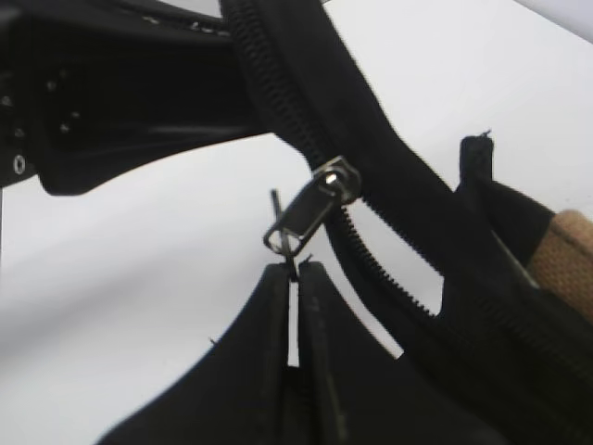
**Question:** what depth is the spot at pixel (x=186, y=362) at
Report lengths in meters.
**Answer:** 0.318 meters

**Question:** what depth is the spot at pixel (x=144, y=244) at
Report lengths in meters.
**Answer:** 0.387 meters

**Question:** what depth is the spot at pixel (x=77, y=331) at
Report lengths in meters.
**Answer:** 0.356 meters

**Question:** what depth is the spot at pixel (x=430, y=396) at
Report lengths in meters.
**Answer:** 0.065 meters

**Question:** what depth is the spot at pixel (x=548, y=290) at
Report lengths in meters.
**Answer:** 0.130 meters

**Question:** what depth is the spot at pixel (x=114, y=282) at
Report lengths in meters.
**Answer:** 0.373 meters

